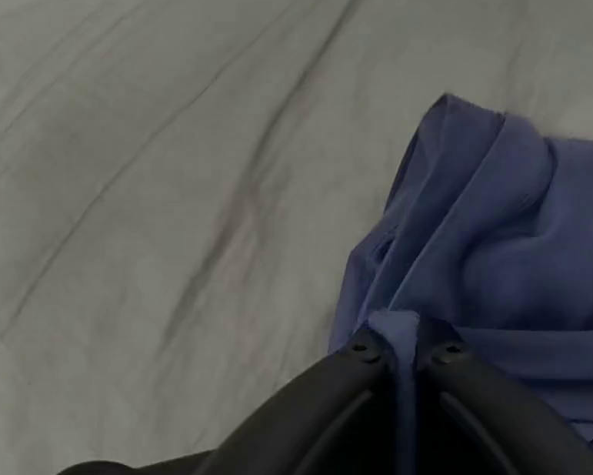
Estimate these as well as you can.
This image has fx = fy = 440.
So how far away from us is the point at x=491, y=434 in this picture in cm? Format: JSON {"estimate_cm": 6.7}
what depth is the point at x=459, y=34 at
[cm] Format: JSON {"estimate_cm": 16.5}
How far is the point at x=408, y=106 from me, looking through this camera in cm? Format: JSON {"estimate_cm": 15.5}
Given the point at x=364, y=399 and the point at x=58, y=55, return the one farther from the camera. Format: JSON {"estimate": "point at x=58, y=55"}
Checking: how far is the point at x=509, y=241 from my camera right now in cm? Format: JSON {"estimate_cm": 13.2}
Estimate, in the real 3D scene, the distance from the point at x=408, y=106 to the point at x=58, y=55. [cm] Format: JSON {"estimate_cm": 17.0}
